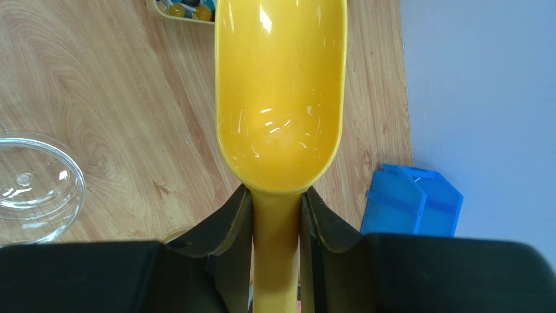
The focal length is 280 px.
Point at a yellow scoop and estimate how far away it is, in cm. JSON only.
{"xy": [280, 36], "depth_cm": 11.8}
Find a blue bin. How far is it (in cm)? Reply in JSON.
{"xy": [414, 202], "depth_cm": 46.8}
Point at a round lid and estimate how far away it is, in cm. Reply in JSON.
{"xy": [41, 175], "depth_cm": 24.9}
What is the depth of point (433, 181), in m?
0.58
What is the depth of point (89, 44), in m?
0.25
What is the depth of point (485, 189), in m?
0.54
